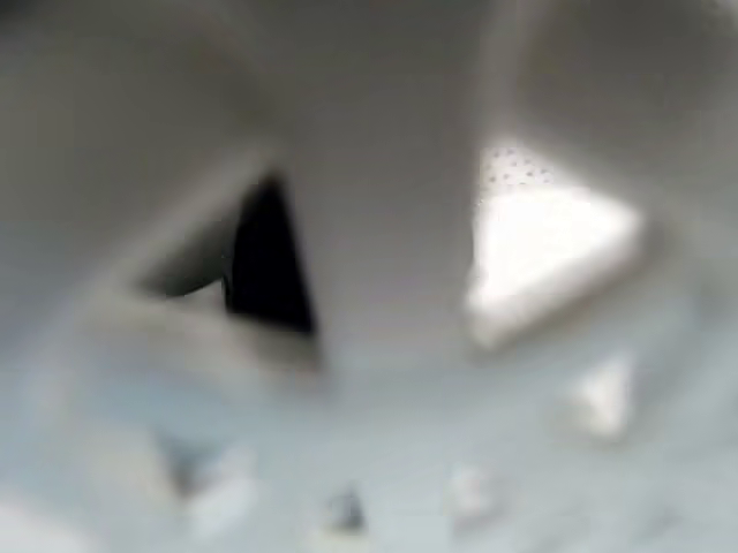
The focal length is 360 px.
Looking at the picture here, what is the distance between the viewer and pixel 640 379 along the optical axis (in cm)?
8.7

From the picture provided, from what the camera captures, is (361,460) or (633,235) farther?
(633,235)

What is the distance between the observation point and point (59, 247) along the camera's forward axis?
0.07 m

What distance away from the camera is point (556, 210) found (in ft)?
0.41

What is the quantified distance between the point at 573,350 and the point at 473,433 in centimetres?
3.1

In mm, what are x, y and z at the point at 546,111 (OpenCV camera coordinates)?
(47, -45, 89)

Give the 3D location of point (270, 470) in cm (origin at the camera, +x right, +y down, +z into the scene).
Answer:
(-1.8, 4.0, 8.2)

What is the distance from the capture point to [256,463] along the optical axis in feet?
0.27

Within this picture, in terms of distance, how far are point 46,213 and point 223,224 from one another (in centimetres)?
3.1

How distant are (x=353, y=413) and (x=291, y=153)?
5.3 cm

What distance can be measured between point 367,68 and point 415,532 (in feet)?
0.31

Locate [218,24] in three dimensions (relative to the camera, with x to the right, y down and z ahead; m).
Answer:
(-0.024, -0.048, 0.065)

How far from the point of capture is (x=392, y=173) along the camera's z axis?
0.07 metres

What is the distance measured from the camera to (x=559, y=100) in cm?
9.8

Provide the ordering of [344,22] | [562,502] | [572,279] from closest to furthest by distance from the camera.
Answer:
1. [344,22]
2. [562,502]
3. [572,279]

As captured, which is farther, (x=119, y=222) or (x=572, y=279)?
(x=572, y=279)

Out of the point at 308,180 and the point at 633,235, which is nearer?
the point at 308,180

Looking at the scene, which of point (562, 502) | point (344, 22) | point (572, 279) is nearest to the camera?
point (344, 22)

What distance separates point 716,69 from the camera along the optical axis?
98 millimetres

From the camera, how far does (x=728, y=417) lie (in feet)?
0.28

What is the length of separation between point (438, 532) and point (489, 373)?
1.41 inches

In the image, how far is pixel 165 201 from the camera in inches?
2.69

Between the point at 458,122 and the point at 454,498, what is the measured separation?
0.261 feet
